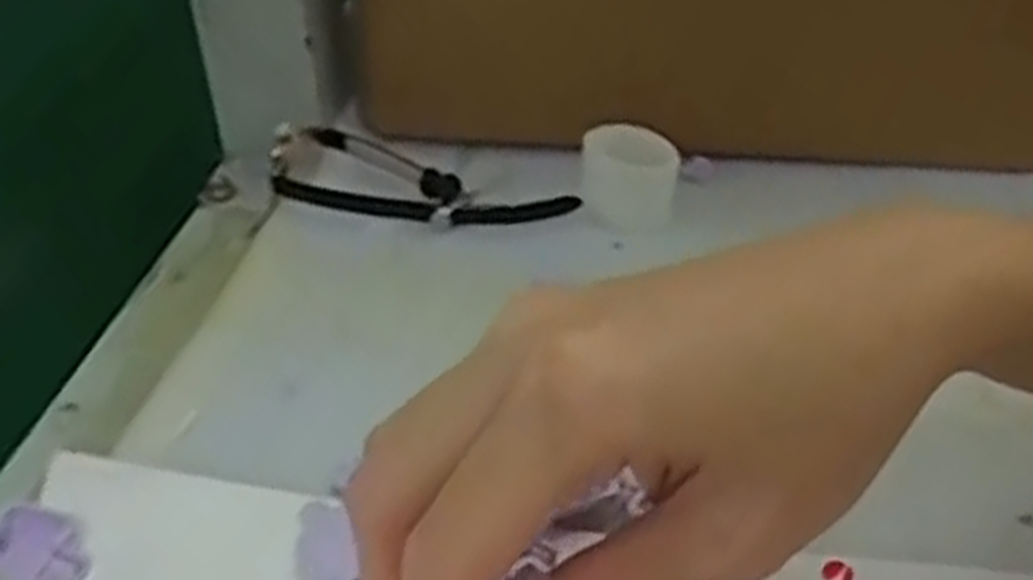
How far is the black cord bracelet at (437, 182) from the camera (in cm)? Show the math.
Edge pixels: (276, 130), (581, 207)
True size: about 10.8 cm
Size in the image = sqrt((581 - 276)^2 + (207 - 130)^2) = 315 px
Focal length: about 1220 px
Distance = focal length * true size / size in the image = 1220 * 10.8 / 315 = 41.8 cm
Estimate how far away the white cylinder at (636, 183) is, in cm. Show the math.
Edge pixels: (630, 124), (630, 230)
True size: about 3.7 cm
Size in the image = 230 - 124 = 106 px
Distance = focal length * true size / size in the image = 1220 * 3.7 / 106 = 42.6 cm
